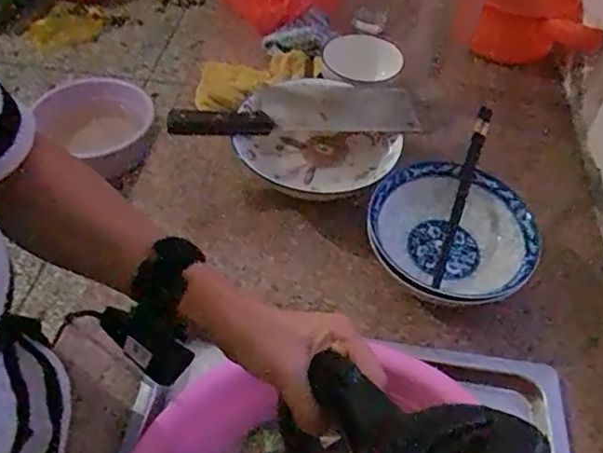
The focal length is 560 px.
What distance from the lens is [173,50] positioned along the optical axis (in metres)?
2.034

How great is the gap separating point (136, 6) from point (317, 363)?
80.43 inches

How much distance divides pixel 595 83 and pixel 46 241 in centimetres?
69.9

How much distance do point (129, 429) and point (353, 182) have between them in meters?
0.358

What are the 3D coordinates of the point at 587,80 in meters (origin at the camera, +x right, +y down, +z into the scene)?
(0.393, -0.200, 0.770)

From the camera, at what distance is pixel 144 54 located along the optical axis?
6.621ft

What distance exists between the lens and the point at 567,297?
624 mm

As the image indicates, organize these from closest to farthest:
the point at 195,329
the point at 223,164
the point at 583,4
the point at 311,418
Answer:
the point at 311,418 → the point at 195,329 → the point at 223,164 → the point at 583,4

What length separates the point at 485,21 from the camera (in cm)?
88.0

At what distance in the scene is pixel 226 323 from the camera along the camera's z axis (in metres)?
0.369

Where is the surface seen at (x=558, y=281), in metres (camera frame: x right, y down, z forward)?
(0.296, 0.064, 0.641)

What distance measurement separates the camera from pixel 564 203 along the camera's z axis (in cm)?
73.8

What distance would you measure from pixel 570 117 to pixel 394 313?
1.421 feet

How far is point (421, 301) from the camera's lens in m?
0.605

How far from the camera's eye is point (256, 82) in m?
0.766

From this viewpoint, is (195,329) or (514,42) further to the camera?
(514,42)

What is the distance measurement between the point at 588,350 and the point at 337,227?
0.970ft

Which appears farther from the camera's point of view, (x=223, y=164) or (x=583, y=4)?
(x=583, y=4)

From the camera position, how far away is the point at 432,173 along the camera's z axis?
0.643 meters

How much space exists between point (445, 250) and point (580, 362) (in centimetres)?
17.5

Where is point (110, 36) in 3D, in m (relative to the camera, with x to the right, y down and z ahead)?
(-0.688, -0.682, 2.038)

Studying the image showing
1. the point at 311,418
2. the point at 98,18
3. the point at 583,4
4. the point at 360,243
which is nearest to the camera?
the point at 311,418

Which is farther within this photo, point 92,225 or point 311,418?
point 92,225
